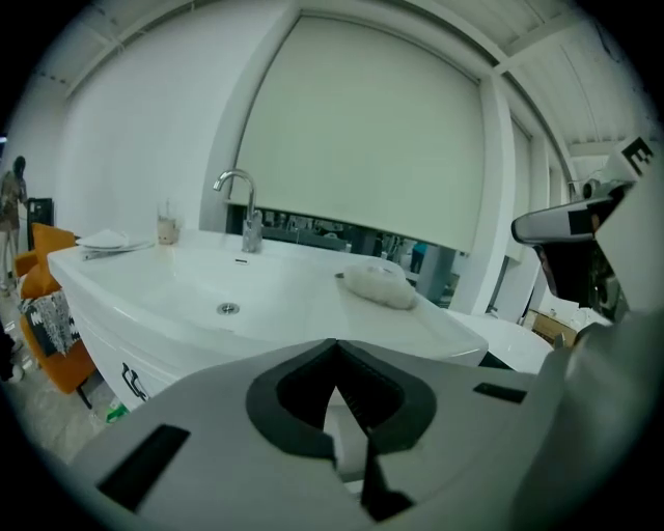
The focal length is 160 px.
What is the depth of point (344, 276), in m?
0.367
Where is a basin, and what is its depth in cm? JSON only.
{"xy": [229, 283], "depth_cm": 44.2}
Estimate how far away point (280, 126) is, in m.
0.594
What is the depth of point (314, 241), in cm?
133.7
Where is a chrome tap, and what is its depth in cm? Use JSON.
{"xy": [251, 234], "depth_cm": 44.6}
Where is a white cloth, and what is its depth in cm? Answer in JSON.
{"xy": [380, 285], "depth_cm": 33.0}
